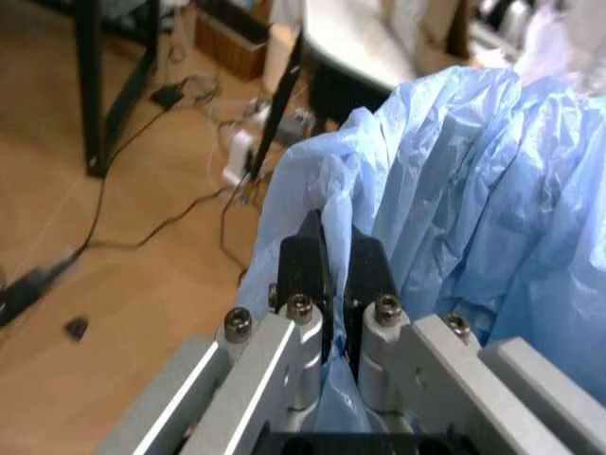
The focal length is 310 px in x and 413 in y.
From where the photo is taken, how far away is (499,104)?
0.164 m

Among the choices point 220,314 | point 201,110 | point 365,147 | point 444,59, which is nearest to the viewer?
point 365,147

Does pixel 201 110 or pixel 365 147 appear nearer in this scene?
pixel 365 147

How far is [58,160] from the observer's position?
1050 millimetres

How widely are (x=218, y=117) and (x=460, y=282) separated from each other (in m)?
1.547

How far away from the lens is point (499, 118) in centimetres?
16.4

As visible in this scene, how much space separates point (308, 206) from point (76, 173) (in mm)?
1229

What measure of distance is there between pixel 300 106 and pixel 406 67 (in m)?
1.663

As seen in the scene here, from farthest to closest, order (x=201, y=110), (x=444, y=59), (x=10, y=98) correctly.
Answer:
1. (x=201, y=110)
2. (x=10, y=98)
3. (x=444, y=59)

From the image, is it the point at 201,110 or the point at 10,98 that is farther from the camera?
the point at 201,110

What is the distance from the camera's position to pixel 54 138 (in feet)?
3.600

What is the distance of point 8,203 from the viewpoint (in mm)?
903

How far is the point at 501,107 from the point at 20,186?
1269 mm

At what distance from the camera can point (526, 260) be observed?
17.5 centimetres

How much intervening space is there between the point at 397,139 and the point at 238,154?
3.904 feet

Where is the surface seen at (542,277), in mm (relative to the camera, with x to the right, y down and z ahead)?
(135, 20, 172)

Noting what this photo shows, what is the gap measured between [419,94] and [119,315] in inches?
36.64

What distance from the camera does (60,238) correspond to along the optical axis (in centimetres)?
90.1

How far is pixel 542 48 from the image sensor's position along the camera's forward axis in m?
0.464

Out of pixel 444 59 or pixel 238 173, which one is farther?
pixel 238 173

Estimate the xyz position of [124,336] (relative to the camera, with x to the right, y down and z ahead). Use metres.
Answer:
(-0.485, 0.218, 0.820)

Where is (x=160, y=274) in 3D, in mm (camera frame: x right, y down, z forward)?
(-451, 106, 960)

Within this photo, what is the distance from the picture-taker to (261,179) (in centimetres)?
141.3
